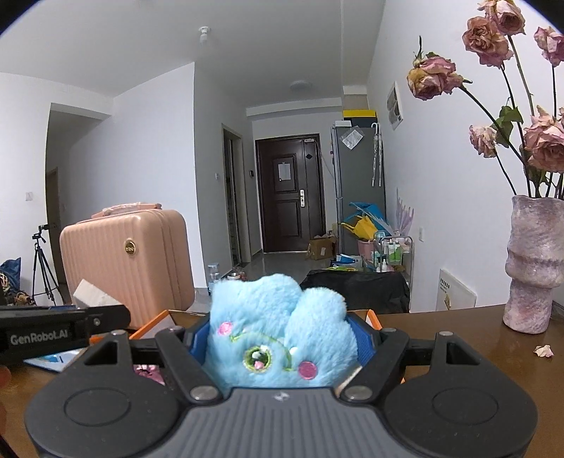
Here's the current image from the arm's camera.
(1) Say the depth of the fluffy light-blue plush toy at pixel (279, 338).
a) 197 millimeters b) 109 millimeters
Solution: b
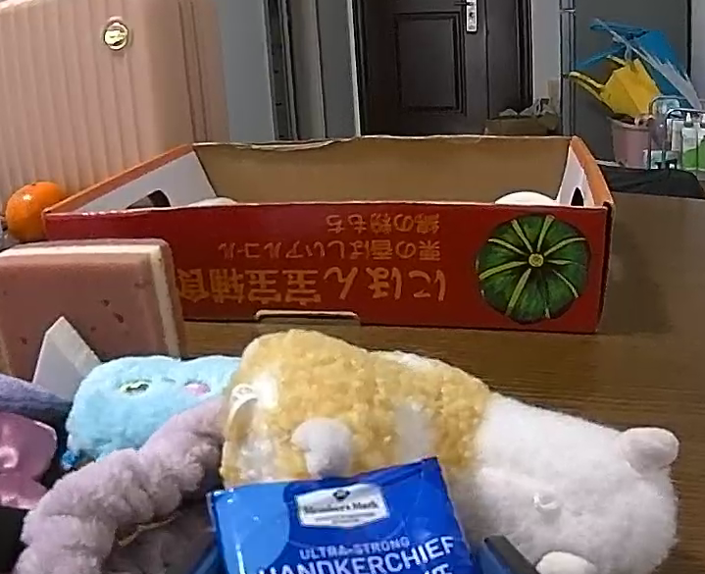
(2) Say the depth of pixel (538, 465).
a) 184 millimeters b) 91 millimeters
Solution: a
